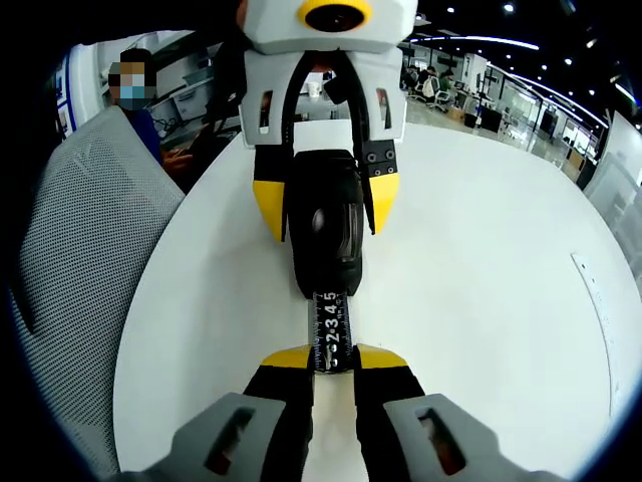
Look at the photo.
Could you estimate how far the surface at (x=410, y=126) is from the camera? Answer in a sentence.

The camera is 0.434 m from the surface at (x=410, y=126).

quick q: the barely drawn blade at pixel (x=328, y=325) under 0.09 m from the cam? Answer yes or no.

No.

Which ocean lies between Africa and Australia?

The Indian Ocean lies between Africa and Australia.

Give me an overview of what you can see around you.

Over a white table, a second gripper holds a black device while my own gripper holds the end of a black strip with white numbers coming out of it. A grey mesh chair is on the left, and a person wearing a blue face mask is behind it. The background is a bright indoor space with ceiling lights and office furniture.

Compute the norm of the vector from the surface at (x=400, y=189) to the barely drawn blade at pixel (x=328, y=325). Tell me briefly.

Around 0.191 m.

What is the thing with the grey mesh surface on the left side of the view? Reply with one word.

Chair

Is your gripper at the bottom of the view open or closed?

My gripper is closed, with its yellow tips pinched together.

